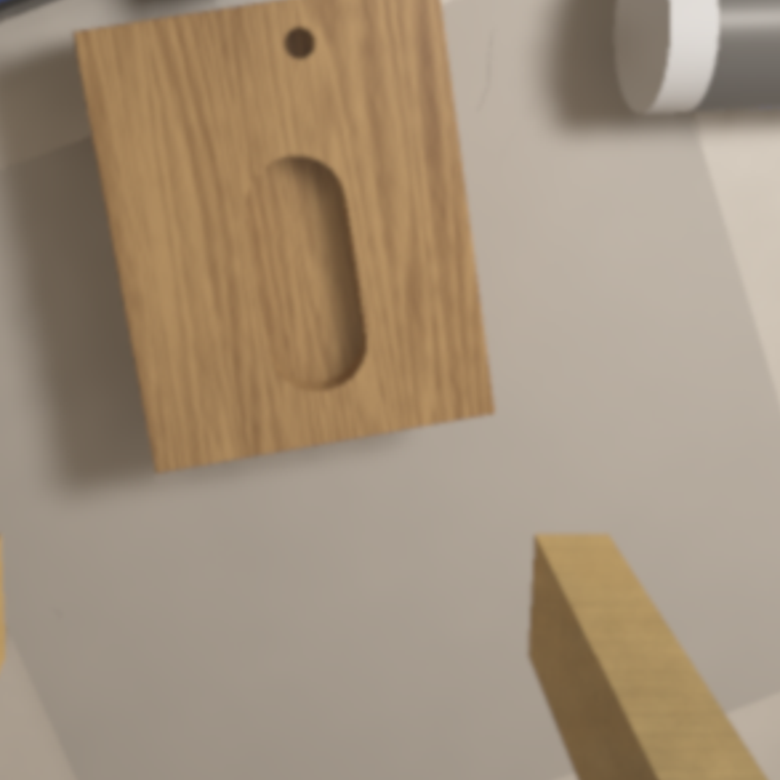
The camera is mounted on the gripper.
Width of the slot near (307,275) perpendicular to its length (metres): 0.032
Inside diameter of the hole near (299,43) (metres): 0.010
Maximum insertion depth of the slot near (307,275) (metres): 0.012
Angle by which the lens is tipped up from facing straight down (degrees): 17
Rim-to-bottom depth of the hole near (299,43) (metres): 0.012
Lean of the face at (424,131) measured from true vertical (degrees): 90
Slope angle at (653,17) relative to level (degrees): 90
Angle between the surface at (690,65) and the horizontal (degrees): 25
